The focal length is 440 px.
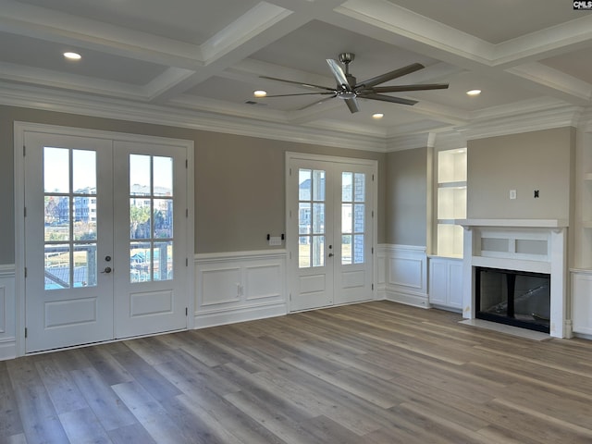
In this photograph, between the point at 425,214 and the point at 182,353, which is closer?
the point at 182,353

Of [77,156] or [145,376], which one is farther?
[77,156]

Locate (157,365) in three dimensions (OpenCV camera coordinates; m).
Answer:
(-1.30, 1.36, 4.16)

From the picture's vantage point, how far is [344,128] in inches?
256

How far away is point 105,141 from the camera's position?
4.80m

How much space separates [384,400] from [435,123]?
13.8 feet

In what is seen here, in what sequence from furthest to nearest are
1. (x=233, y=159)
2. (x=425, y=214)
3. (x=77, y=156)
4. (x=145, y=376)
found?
(x=425, y=214) > (x=233, y=159) > (x=77, y=156) > (x=145, y=376)

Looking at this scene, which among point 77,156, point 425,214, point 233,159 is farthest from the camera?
point 425,214

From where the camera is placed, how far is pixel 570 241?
516 centimetres

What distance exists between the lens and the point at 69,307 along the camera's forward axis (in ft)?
15.3

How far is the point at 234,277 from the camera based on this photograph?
576 cm

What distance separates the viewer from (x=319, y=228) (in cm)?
657

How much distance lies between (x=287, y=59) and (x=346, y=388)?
2890 millimetres

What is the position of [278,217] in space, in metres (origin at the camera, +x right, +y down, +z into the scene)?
(-0.24, -0.06, 6.15)

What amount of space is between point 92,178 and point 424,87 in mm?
3478

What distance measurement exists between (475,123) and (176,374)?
4.78 metres

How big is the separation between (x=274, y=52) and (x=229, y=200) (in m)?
2.35

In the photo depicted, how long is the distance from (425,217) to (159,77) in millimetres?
4297

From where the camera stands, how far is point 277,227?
241 inches

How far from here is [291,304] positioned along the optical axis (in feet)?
20.7

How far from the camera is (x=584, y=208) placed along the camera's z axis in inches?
204

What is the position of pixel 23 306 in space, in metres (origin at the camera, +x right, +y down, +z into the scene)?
(-2.73, 0.85, 4.42)

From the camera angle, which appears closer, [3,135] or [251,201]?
[3,135]
